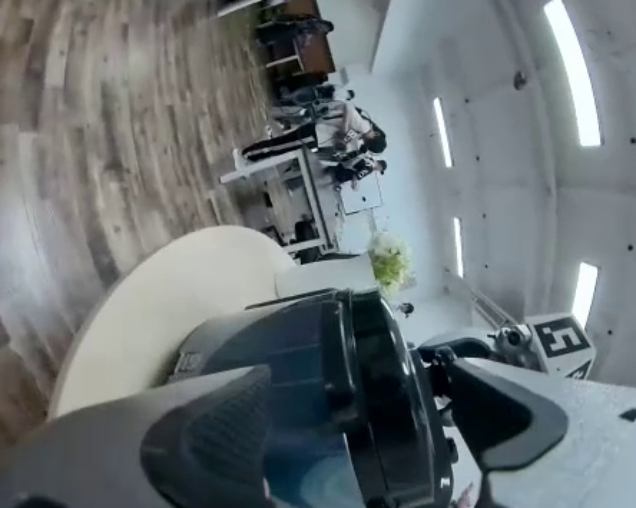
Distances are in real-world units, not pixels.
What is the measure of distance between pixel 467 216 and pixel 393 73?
3.794m

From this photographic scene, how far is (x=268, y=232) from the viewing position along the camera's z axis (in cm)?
254.7

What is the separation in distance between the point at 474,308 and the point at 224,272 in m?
4.640

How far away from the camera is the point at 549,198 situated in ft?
5.786

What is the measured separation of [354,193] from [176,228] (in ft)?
13.812

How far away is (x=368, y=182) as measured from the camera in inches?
186.94

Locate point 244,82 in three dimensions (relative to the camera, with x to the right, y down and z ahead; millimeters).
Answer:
(-1150, -2445, 2651)

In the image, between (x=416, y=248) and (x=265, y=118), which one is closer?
(x=265, y=118)

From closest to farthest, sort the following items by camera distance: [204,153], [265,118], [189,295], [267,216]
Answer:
[189,295], [204,153], [267,216], [265,118]

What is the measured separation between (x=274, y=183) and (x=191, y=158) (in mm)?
1813

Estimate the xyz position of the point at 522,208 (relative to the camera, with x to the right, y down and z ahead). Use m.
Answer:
(3.080, -0.751, 2.377)

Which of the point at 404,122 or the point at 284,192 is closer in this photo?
the point at 284,192

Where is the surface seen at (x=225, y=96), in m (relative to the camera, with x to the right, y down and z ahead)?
(-1.079, -1.719, 2.071)

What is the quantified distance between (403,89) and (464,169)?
2432 mm

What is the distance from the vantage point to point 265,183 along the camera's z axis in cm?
285.5

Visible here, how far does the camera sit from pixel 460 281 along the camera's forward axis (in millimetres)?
4609

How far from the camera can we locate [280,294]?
513 mm

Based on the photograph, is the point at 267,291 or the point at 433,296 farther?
the point at 433,296

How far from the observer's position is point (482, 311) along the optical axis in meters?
3.261

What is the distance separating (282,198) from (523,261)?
161.94 inches

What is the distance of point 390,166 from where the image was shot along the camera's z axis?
463.2 centimetres

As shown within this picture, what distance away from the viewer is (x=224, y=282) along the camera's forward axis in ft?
1.100

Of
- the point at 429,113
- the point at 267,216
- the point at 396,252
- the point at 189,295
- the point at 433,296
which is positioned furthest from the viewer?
the point at 433,296
